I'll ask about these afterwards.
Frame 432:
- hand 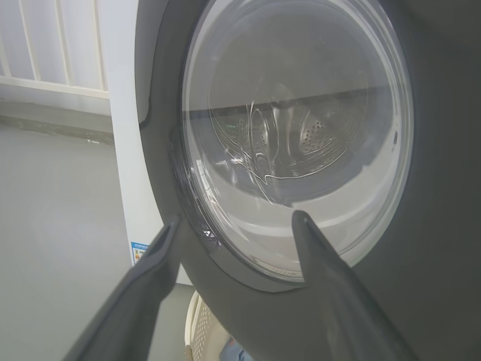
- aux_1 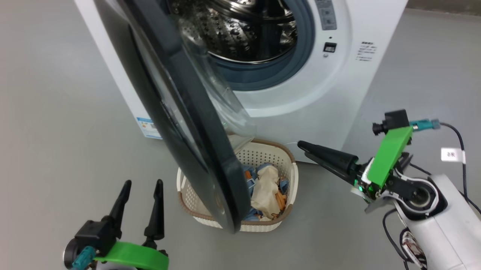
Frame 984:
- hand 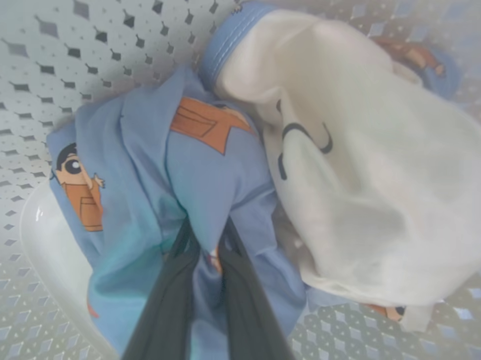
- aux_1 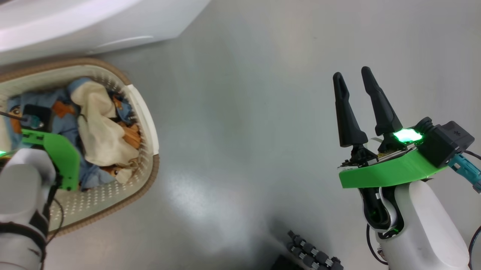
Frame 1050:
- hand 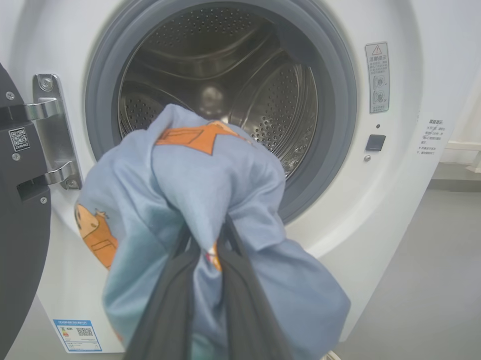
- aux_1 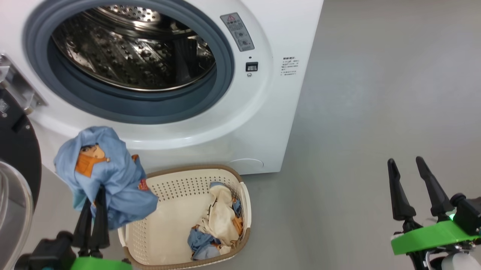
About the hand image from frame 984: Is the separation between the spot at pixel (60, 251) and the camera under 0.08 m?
no
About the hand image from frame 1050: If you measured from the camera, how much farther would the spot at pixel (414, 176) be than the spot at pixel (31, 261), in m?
0.113
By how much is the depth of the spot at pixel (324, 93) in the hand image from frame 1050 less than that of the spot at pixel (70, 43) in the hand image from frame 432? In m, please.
0.589
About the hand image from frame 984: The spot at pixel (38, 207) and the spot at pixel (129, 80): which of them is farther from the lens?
spot at pixel (38, 207)
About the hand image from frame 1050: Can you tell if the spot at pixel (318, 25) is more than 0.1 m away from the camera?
yes
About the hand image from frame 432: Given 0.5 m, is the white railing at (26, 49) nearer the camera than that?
no
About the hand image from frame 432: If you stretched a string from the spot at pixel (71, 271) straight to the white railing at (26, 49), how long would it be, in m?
0.920
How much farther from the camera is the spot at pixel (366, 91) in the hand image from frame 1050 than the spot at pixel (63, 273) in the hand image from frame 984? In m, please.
0.139
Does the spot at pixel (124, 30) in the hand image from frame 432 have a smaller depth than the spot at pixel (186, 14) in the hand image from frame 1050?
no
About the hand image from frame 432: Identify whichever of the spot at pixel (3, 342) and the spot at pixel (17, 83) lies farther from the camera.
spot at pixel (17, 83)
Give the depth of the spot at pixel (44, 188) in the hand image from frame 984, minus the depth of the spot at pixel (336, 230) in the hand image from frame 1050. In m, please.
-0.259
